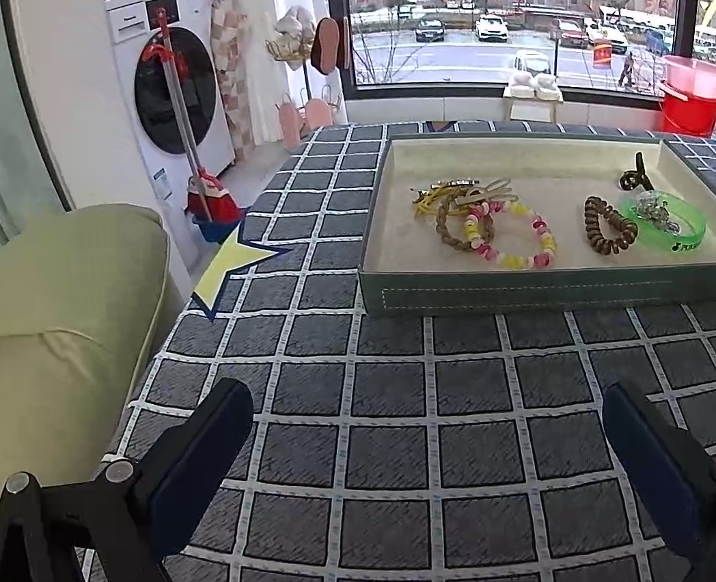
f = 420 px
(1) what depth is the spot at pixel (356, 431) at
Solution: That's 19.9 cm.
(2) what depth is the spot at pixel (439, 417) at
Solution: That's 19.7 cm.
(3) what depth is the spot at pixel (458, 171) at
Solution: That's 37.8 cm.
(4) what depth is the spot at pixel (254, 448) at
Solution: That's 19.9 cm.
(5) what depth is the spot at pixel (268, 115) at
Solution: That's 188.1 cm.
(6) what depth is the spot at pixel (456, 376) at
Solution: That's 21.4 cm.
